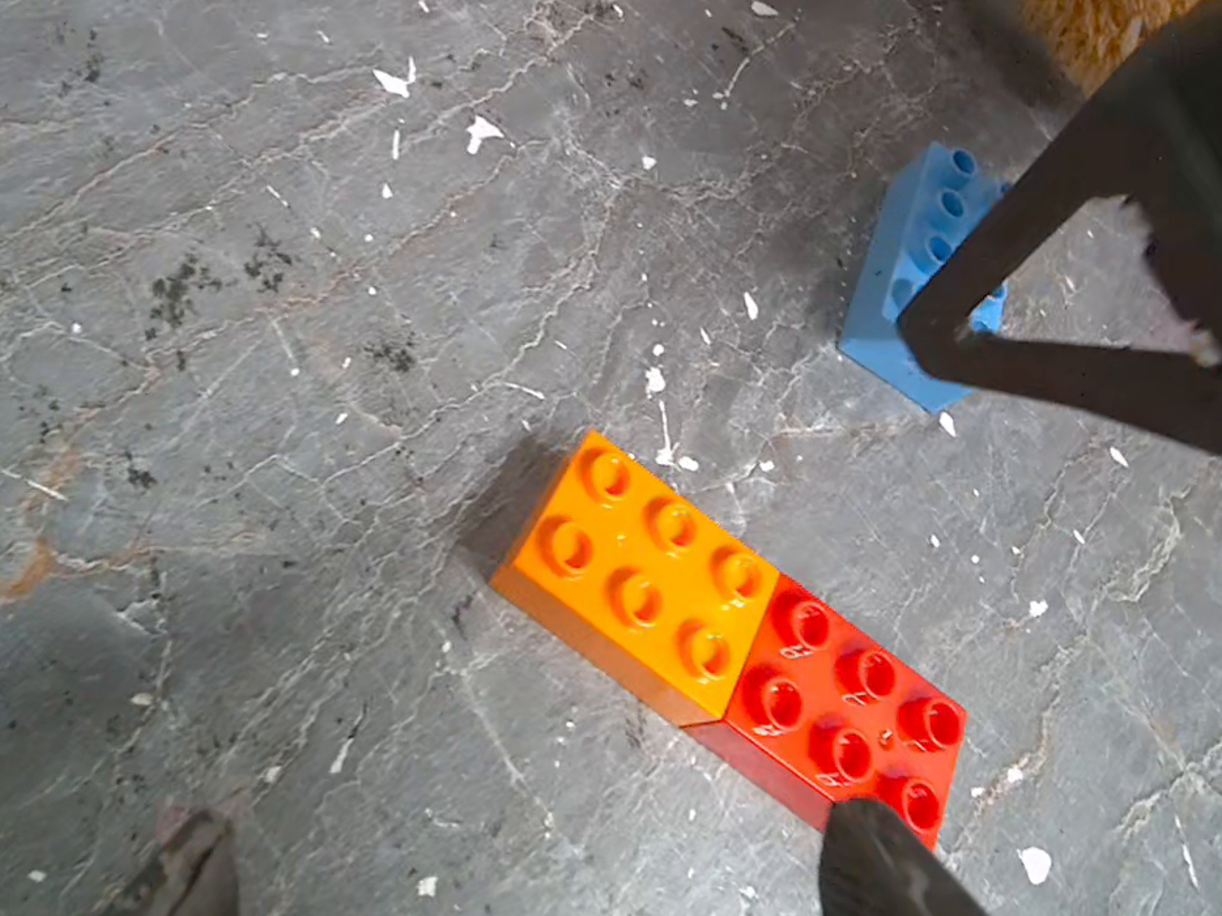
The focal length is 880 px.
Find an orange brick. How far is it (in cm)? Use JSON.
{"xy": [625, 571], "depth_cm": 17.0}
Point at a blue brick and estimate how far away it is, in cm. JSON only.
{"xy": [939, 196], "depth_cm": 23.6}
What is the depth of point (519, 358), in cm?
20.3
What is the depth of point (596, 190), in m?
0.230
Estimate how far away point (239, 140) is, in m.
0.201
